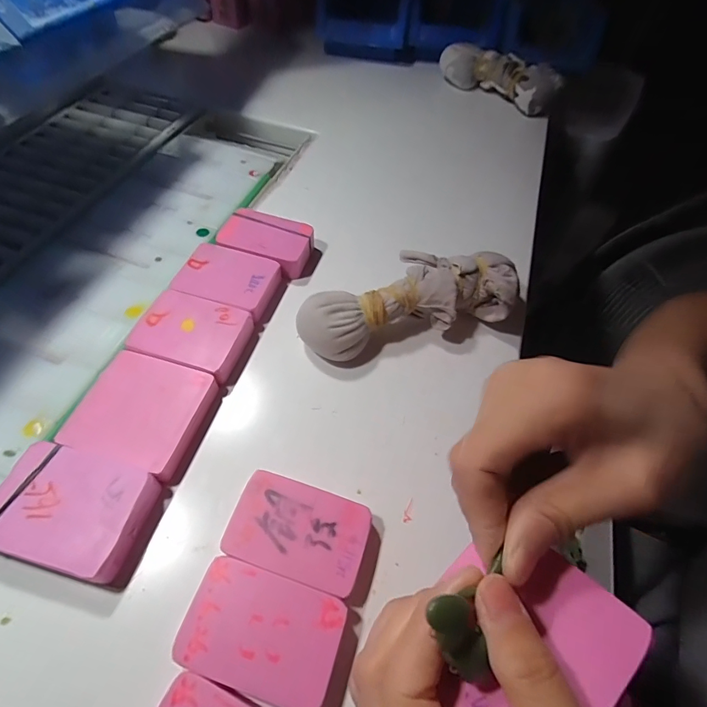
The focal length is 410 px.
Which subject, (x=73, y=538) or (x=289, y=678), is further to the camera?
(x=73, y=538)

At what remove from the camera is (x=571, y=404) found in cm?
13.2

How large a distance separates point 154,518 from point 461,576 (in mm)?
171

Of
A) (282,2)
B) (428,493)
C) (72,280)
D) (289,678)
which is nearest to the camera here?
(289,678)

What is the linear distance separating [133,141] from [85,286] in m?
0.217

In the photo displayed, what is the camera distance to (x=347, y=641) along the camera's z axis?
200 mm

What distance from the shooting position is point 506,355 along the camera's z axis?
306 millimetres

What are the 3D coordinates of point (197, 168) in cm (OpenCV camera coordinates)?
(-15.2, -18.1, 40.0)

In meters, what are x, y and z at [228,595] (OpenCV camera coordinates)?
(-0.060, 0.116, 0.195)

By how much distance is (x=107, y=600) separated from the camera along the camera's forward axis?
0.204 m

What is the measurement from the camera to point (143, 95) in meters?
0.487

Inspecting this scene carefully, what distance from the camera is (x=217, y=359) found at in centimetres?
27.0

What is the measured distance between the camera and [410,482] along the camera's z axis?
0.248 m

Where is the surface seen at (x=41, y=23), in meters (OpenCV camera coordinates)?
(-0.191, -0.203, 0.251)

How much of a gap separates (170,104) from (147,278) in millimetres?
299

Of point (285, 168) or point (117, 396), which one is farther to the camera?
point (285, 168)

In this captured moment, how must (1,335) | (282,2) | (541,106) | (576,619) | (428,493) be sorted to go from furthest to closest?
(282,2)
(541,106)
(1,335)
(428,493)
(576,619)

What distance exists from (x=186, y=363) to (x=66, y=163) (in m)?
0.294

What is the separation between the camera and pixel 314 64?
59.2 cm

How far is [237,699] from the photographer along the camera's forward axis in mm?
175

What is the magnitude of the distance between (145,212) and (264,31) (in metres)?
0.439

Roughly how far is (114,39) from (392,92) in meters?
0.396

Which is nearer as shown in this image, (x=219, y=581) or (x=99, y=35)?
(x=219, y=581)
